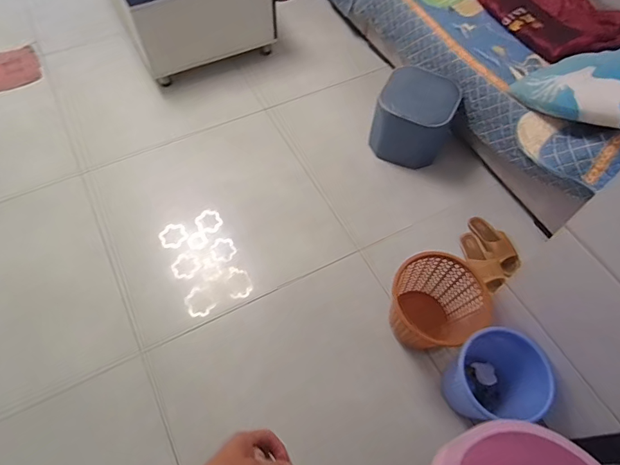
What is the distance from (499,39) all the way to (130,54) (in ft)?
5.490

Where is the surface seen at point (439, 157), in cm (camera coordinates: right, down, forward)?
(53.5, -31.1, 174.5)

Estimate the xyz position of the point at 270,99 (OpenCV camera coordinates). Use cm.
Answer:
(-18.2, -61.7, 196.8)

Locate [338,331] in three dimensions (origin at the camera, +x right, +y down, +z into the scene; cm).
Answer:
(10.0, 35.0, 150.2)

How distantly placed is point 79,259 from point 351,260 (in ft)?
3.104

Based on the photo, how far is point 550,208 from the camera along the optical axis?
1593 mm

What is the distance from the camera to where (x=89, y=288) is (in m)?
1.445

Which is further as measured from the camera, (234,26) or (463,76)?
(234,26)

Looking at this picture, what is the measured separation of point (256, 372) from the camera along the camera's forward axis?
1442 millimetres

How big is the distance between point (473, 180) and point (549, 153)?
1.277ft

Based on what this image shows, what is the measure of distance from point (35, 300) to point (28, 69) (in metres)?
1.240

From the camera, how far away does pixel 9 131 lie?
1858 mm

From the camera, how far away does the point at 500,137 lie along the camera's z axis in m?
1.543

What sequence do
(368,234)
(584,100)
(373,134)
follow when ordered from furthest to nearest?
1. (373,134)
2. (368,234)
3. (584,100)

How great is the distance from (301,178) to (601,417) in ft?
3.911

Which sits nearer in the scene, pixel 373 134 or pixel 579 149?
pixel 579 149

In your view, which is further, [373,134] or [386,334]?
[373,134]

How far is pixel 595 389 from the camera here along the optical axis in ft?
3.418

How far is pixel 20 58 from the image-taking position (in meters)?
2.019

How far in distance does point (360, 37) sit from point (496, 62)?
0.841 m

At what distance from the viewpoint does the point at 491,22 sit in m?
1.711

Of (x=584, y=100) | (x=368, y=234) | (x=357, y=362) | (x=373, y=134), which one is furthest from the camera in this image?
(x=373, y=134)

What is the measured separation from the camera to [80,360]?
141.1 centimetres
